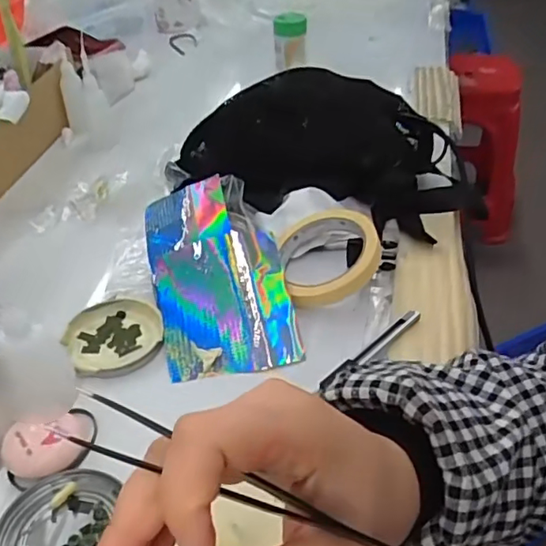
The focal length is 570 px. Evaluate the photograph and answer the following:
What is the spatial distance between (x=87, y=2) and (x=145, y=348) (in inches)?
35.99

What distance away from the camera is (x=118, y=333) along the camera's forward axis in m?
0.467

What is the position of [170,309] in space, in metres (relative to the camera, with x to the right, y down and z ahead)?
(-0.082, 0.030, 0.459)

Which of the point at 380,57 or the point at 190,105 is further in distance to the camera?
the point at 380,57

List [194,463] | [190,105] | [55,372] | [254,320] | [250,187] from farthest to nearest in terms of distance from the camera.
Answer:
[190,105]
[250,187]
[254,320]
[55,372]
[194,463]

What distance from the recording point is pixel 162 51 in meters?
1.043

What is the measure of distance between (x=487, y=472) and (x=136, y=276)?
0.361m

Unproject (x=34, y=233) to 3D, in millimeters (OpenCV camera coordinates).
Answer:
(-239, -39, 586)

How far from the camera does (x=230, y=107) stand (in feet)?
2.156

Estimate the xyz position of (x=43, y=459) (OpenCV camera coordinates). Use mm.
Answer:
(-143, 116, 351)

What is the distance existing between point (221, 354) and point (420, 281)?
0.619 feet

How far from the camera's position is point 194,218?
513 mm

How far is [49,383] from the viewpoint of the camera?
38.8 cm

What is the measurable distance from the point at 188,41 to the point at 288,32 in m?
0.289

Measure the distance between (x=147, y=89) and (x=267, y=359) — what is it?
0.659 m

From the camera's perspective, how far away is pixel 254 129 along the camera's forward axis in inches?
26.16

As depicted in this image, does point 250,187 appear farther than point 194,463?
Yes

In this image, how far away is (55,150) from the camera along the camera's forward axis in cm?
73.3

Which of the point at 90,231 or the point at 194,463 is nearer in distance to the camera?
the point at 194,463

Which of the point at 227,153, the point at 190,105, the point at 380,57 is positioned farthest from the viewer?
the point at 380,57

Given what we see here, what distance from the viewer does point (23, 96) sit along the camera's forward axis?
645mm

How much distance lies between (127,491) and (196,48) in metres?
1.032

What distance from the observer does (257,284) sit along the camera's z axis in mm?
466
